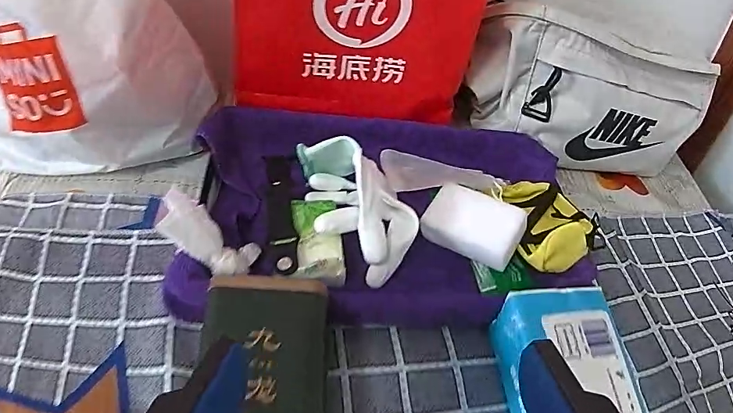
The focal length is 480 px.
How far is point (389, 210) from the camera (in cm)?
38.3
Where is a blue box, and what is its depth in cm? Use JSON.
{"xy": [601, 347], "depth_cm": 32.3}
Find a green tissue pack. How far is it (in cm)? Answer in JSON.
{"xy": [320, 238], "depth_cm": 37.8}
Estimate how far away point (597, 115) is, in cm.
49.3
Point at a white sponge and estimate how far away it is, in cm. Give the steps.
Location: (472, 222)
Endpoints: (430, 203), (517, 245)
Apparent span = √((517 - 430)² + (245 - 203)²) = 97 px
Actual span ≈ 8.5 cm
Depth = focal length · actual span / apparent span = 480 · 8.5 / 97 = 42.1 cm
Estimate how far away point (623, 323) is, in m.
0.415
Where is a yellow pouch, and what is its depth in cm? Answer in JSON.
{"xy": [552, 227], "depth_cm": 41.4}
